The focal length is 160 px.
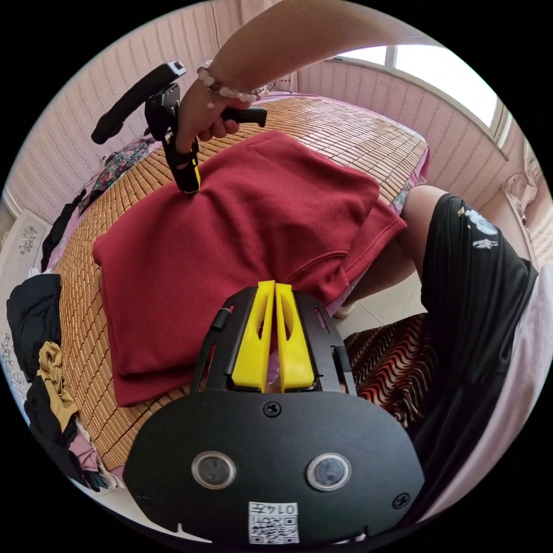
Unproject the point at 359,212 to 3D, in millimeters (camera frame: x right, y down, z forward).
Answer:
(107, -91, 186)

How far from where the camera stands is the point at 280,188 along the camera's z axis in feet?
0.674

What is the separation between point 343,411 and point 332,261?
155 mm

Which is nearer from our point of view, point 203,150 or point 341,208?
point 341,208

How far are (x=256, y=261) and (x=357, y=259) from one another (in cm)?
13.1

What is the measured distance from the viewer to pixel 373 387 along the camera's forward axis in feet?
0.804

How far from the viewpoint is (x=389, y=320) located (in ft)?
2.370

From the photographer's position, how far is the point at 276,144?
0.766 feet

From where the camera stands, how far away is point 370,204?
18.8 cm

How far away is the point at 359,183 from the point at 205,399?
27.2cm

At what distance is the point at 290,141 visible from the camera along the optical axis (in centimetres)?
23.0

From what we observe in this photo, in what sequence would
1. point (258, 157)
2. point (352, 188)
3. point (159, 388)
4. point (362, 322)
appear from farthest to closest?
point (362, 322) → point (258, 157) → point (352, 188) → point (159, 388)

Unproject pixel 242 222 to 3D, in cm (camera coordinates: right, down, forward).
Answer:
(-4.6, -7.5, 19.6)

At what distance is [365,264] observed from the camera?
203 mm

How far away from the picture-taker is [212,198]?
0.700ft

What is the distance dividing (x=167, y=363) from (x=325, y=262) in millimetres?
215

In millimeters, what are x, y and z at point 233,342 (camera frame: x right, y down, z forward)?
(-22, 30, 75)

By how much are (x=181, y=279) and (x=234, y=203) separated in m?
0.124

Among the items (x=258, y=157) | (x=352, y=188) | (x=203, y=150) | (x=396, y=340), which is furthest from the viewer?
(x=203, y=150)

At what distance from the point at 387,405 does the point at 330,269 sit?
0.248m

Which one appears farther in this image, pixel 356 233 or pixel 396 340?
pixel 396 340

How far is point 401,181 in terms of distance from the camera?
277mm

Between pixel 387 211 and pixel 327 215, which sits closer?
pixel 327 215
